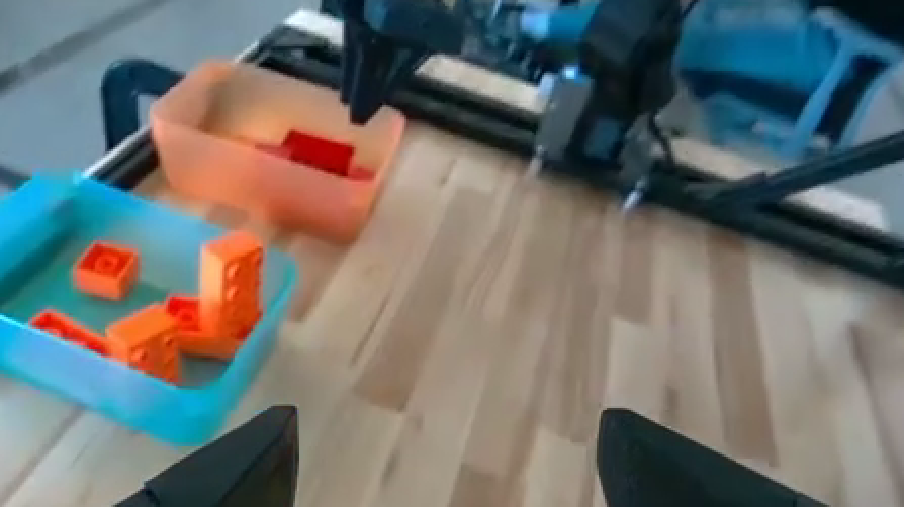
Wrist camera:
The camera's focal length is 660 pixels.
lateral move to align with the orange blocks: left 5.6 inches
TCP approach distance the orange blocks: 9.6 inches
